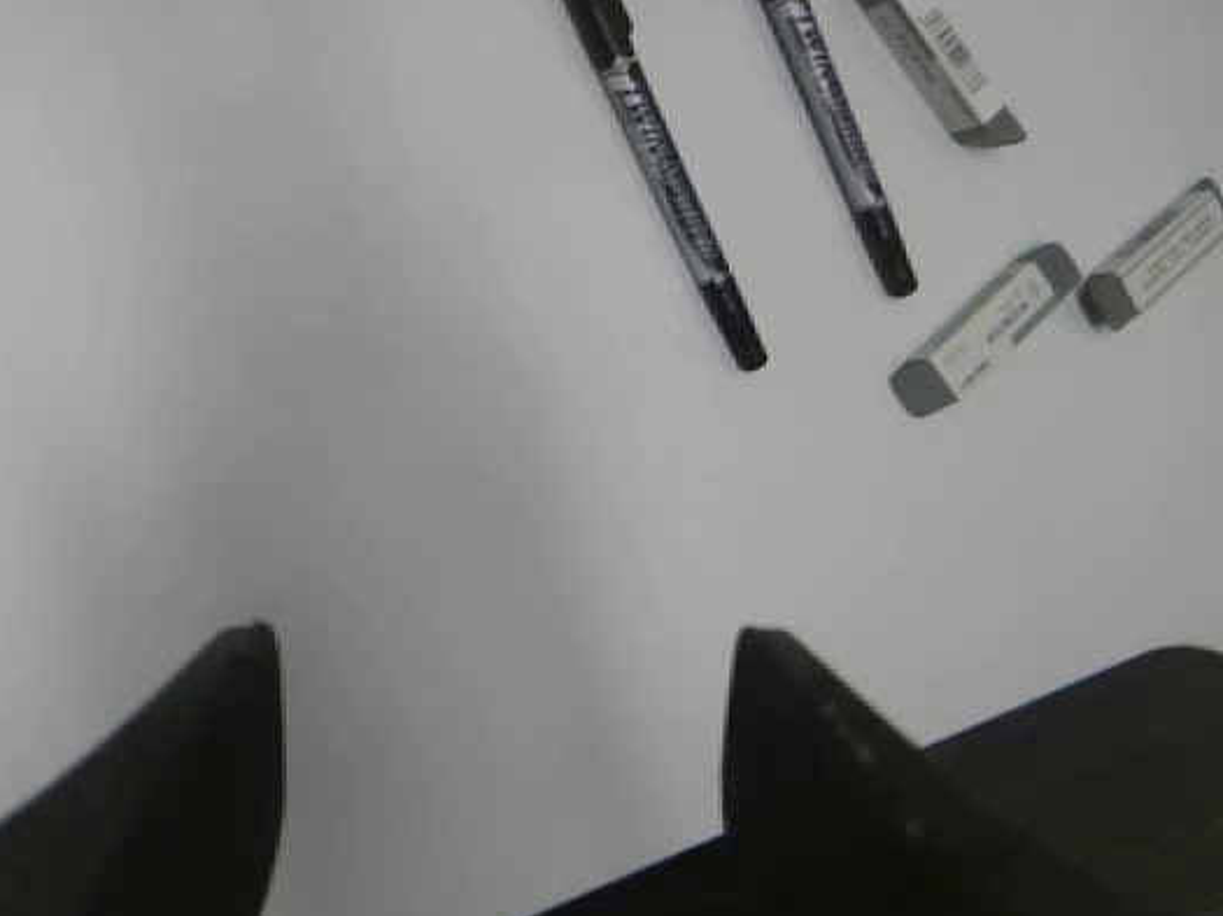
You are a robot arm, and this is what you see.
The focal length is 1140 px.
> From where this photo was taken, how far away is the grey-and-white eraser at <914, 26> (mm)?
approximately 319 mm
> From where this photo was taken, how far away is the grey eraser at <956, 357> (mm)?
approximately 329 mm
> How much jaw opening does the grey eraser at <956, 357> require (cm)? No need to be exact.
approximately 2 cm
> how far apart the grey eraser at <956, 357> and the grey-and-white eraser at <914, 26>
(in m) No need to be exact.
approximately 0.09 m
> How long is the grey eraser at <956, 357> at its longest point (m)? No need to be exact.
approximately 0.07 m
